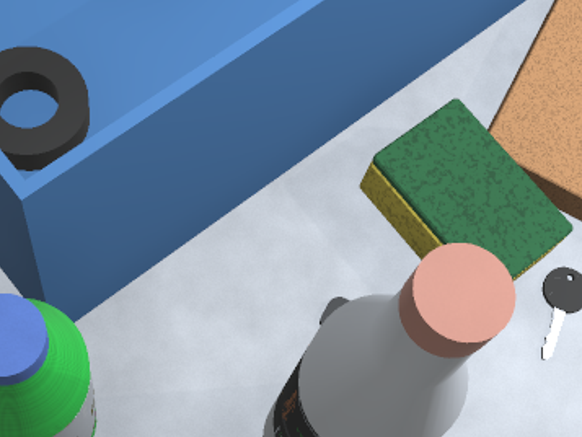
Input: Depth reading at the bottle near [22, 385]? No need to be exact. Reply in plain English.
Output: 15 inches from the camera.
Input: Depth reading at the spot at [7, 147]? No need to be exact. Reply in plain English.
Output: 21 inches from the camera.
Input: Depth reading at the spot at [295, 128]? No need to be exact. Reply in plain English.
Output: 20 inches from the camera.
Input: Depth reading at the spot at [432, 175]? No need to be exact. Reply in plain English.
Output: 21 inches from the camera.
Input: Depth reading at the spot at [144, 79]? No need to be exact. Reply in plain English.
Output: 22 inches from the camera.
Input: Depth reading at the spot at [147, 48]? No need to be exact. Reply in plain English.
Output: 23 inches from the camera.
Input: Estimate the camera's range to the spot at [186, 126]. No need to be exact. Reply in plain English.
Output: The camera is 16 inches from the spot at [186, 126].
Input: how far away is the bottle near [22, 385] from the spot at [432, 175]
No need to be exact. Reply in plain English.
Output: About 10 inches, straight-line.
